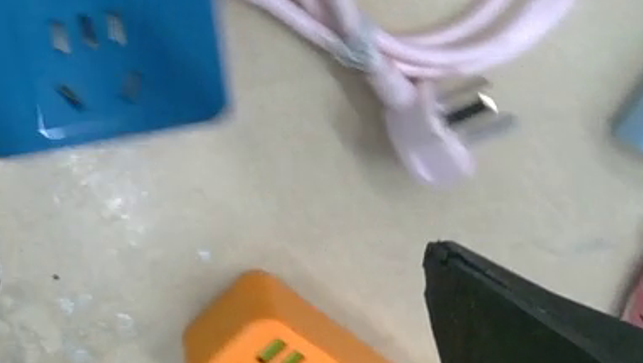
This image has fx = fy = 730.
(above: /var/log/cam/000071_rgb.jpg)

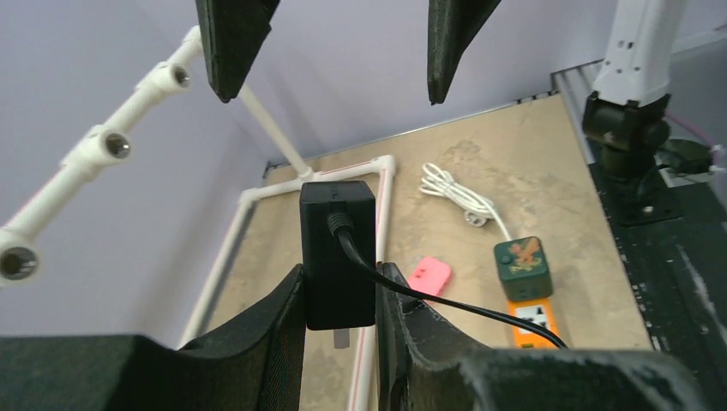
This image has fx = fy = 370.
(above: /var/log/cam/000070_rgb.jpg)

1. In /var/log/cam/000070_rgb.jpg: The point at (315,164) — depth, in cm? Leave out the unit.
91.7
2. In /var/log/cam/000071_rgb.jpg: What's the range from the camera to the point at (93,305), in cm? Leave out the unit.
28.6
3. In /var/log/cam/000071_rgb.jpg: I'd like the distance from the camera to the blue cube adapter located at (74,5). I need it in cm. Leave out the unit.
14.7
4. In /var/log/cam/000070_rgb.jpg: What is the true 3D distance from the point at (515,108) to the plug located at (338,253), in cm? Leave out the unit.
72.9
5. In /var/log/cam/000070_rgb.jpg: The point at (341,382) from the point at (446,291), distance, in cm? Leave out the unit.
20.1
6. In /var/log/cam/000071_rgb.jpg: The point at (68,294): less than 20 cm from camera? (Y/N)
N
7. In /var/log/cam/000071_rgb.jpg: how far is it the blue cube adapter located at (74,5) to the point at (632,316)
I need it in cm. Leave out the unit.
28.6
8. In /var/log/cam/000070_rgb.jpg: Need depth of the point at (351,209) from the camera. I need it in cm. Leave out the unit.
11.8
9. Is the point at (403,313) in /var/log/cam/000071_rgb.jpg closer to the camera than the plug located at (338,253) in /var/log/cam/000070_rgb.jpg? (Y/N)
N
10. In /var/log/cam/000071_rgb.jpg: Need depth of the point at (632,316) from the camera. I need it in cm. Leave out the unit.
34.4
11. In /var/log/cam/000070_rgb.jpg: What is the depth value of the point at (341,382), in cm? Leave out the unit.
52.7
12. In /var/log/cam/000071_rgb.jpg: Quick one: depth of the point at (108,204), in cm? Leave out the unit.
26.8
